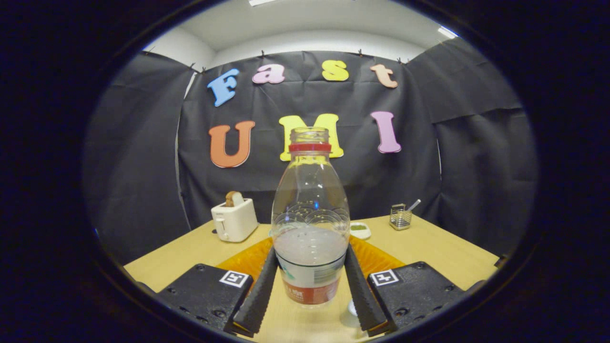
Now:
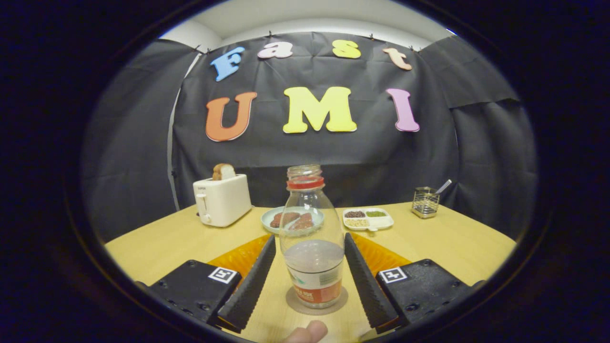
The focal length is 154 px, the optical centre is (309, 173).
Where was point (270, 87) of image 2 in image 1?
[266, 116]
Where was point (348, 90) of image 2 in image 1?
[336, 117]
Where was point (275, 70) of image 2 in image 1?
[269, 97]
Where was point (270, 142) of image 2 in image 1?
[270, 169]
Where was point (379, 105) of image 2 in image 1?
[363, 130]
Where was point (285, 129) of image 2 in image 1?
[281, 158]
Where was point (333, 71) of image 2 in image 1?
[323, 97]
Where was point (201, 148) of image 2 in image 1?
[208, 173]
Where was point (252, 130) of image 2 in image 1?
[253, 158]
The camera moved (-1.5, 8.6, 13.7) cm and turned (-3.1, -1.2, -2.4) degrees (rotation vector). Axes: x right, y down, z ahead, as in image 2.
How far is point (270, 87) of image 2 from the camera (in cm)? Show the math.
Match in image 1: (266, 116)
Lens distortion: too large to triangulate
Depth: about 69.4 cm
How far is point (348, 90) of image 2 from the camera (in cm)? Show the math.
Match in image 1: (336, 117)
Lens distortion: too large to triangulate
Depth: about 68.6 cm
